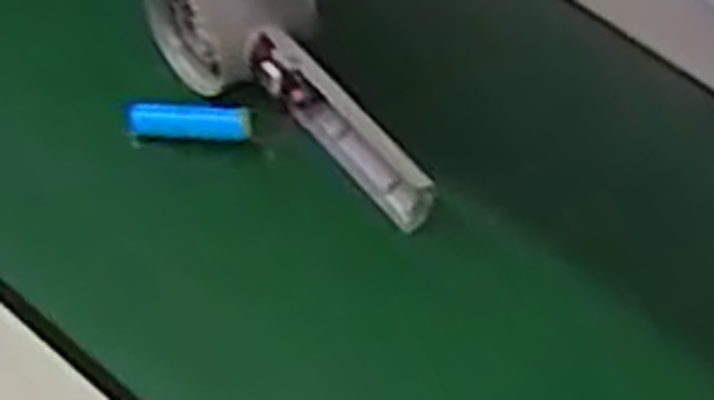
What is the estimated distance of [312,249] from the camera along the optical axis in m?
0.641

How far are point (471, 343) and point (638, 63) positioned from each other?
15.6 centimetres

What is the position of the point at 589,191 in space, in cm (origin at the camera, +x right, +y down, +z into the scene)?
(10.0, -0.4, 64.0)

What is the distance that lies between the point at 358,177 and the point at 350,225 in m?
0.021

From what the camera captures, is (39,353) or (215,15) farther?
(215,15)

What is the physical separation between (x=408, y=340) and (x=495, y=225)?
61 mm

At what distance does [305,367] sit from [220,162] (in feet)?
0.312

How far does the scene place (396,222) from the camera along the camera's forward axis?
0.638 m

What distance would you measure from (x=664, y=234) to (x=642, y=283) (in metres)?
0.023

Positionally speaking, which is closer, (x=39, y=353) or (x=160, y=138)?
(x=39, y=353)

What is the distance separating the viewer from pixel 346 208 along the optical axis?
64.3cm

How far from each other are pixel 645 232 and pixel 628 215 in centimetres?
1.0

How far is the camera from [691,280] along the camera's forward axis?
24.71 inches

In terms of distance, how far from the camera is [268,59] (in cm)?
64.0

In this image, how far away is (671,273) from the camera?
2.061 ft

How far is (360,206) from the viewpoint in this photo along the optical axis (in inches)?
25.31

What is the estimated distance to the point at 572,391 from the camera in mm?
633

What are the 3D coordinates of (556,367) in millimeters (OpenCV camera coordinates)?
(84, 71, 633)

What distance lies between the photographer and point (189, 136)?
2.142 feet

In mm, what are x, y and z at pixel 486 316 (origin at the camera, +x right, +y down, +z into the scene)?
(55, 50, 634)
